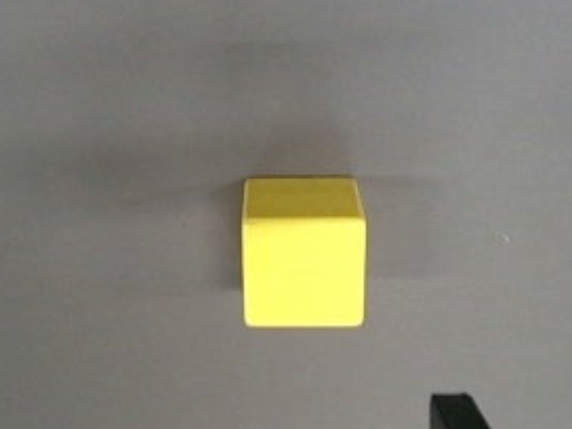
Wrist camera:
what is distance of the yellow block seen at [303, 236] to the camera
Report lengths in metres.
Estimated at 0.330m.

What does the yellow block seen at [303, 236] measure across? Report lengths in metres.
0.050m

